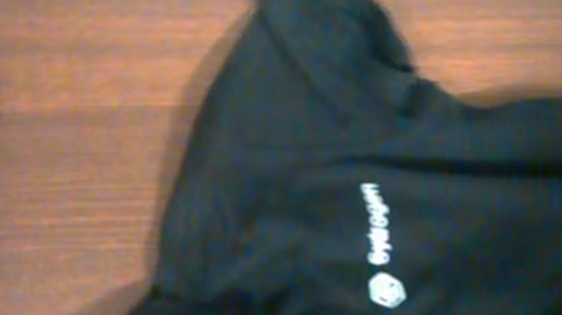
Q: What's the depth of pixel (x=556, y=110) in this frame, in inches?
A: It's about 15.4 in away.
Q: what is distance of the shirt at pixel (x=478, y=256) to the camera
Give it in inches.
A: Around 14.7 in.
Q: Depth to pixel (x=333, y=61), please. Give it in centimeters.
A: Around 37.2 cm.
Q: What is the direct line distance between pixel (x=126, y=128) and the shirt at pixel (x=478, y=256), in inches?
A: Approximately 10.7 in.
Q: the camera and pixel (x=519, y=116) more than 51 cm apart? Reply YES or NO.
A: NO
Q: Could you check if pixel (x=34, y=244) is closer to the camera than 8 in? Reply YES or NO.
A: NO
